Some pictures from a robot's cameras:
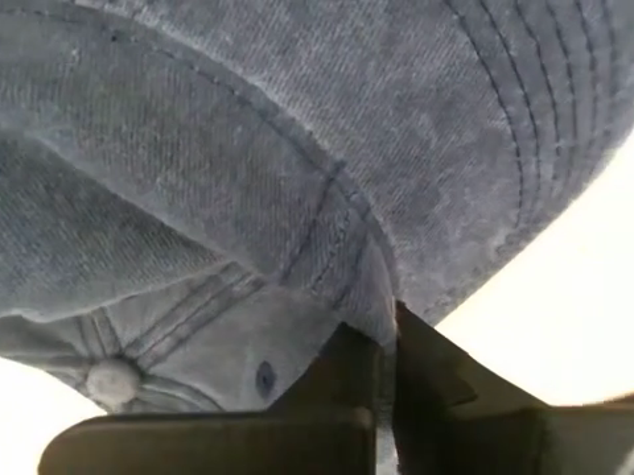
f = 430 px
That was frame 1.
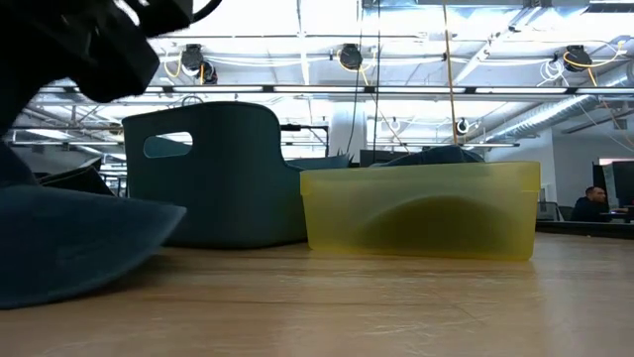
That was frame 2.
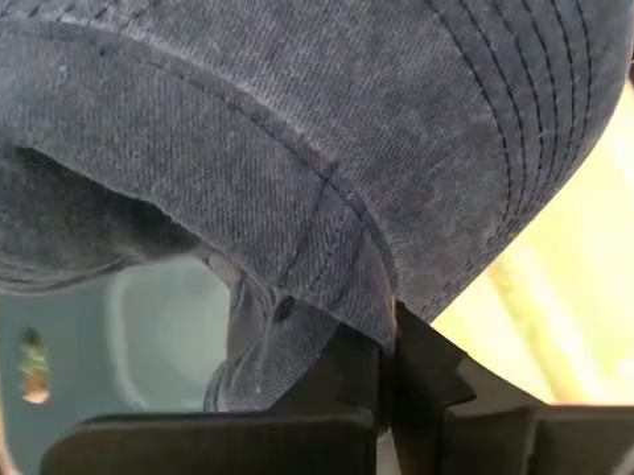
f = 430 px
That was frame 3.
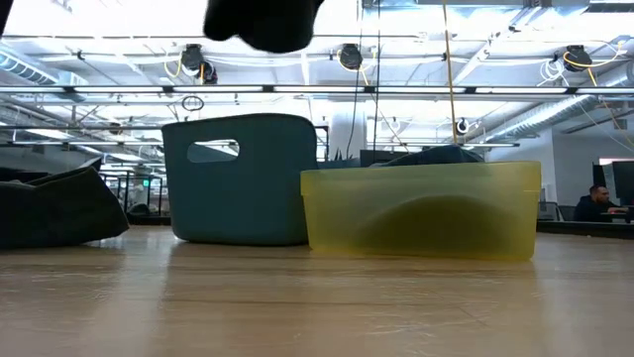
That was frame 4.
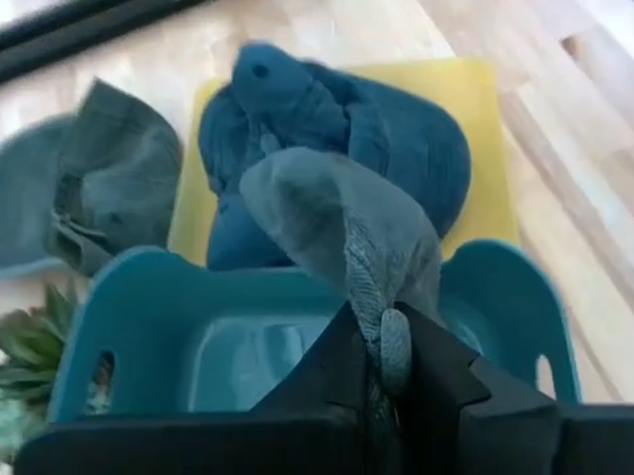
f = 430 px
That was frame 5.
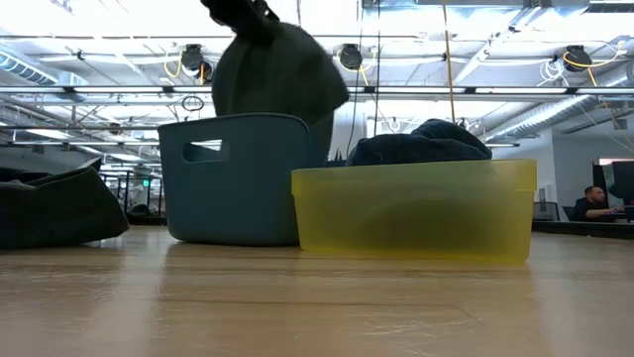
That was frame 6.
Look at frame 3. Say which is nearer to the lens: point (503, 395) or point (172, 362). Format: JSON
{"result": "point (503, 395)"}
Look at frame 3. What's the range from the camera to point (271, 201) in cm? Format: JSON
{"result_cm": 7.7}
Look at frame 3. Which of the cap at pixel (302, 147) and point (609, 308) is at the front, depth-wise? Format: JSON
{"result": "cap at pixel (302, 147)"}
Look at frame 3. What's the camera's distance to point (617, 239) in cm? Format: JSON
{"result_cm": 36.0}
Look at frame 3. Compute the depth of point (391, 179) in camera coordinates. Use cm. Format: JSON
{"result_cm": 8.6}
